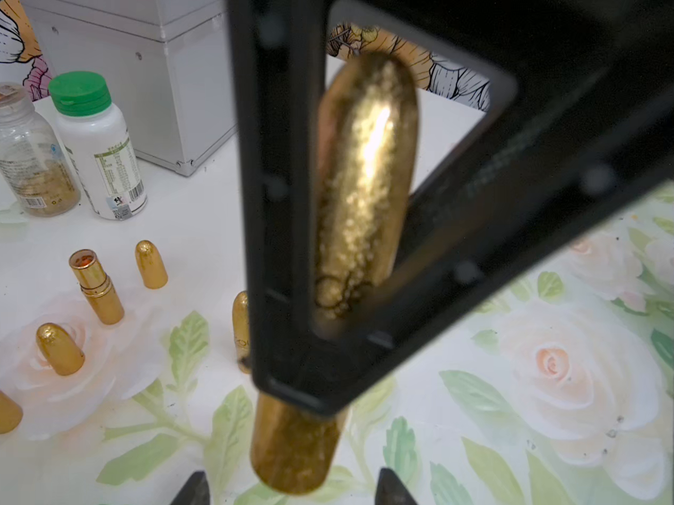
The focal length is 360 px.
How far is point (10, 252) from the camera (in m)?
0.31
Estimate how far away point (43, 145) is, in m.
0.30
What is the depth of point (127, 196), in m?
0.33
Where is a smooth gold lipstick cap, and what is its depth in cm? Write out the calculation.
Position in the image: (57, 345)
Edge pixels: (42, 325), (76, 371)
Size in the image = √((76 - 42)² + (371 - 325)²) = 57 px
Actual size ≈ 3.9 cm
Distance from the camera = focal length · actual size / size in the image = 360 · 3.9 / 57 = 24.6 cm
